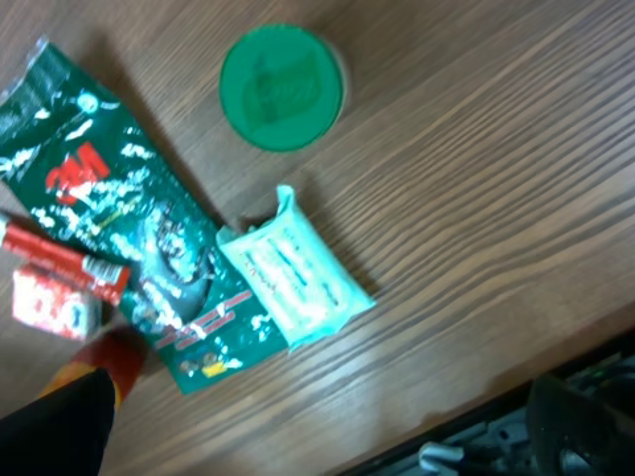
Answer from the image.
Q1. To get the printed barcode sliding away from the green lid, which side of it do I hit, right or left, camera view?
A1. right

Q2. Imagine looking back at the camera from the far side of the scene. Would the printed barcode be on your left or right compared to the green lid?
A2. right

Q3. If a printer prints this photo starting from its top edge, which of the printed barcode or the green lid gets printed first?
A3. the green lid

Q4. Does the green lid fail to be farther from the lens than the printed barcode?
A4. yes

Q5. Suppose a lens blur is added that grows stronger with distance from the camera. Which of the printed barcode or the green lid would be more blurred?
A5. the printed barcode

